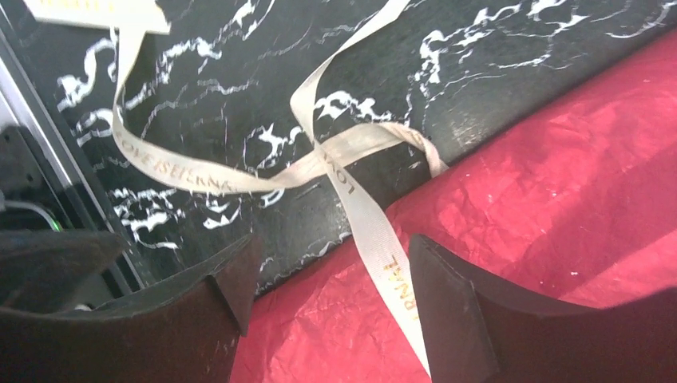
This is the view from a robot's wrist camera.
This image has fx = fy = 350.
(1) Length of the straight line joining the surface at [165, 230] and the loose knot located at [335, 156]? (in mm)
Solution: Approximately 155 mm.
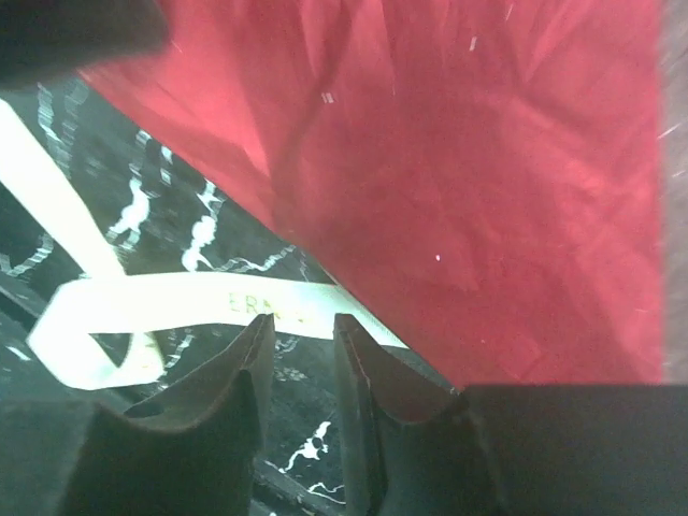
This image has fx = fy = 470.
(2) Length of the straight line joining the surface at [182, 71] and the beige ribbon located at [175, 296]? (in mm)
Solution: Approximately 95 mm.
